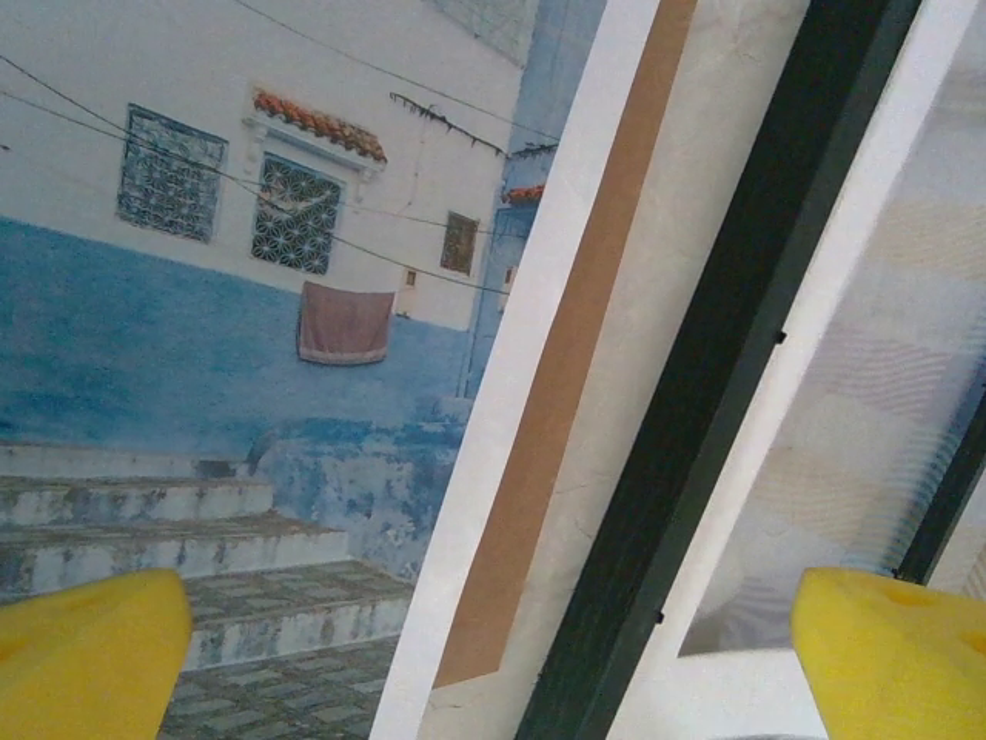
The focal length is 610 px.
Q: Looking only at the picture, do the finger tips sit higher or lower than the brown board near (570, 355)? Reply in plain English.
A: In the picture, the finger tips appear lower than the brown board near (570, 355).
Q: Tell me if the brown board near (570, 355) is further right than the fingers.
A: Yep
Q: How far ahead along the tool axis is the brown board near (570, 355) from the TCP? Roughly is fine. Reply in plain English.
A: To be level with the brown board near (570, 355), the gripper must still advance 10 cm.
